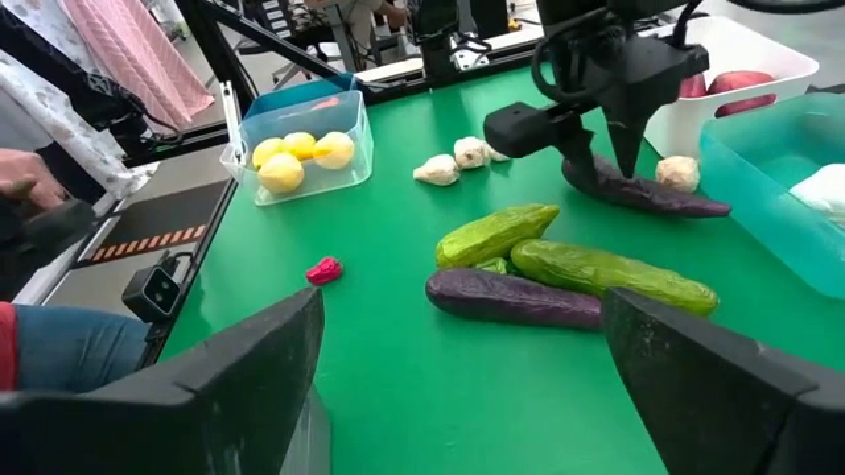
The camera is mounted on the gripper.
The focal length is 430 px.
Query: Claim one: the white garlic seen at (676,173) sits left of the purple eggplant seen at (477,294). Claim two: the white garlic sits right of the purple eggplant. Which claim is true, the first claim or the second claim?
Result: the second claim
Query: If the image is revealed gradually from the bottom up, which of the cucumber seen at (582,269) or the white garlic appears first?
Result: the cucumber
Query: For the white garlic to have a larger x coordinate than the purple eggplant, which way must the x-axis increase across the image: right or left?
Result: right
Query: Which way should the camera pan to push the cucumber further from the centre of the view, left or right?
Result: left
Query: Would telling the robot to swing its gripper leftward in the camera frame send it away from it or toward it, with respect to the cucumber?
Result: away from it
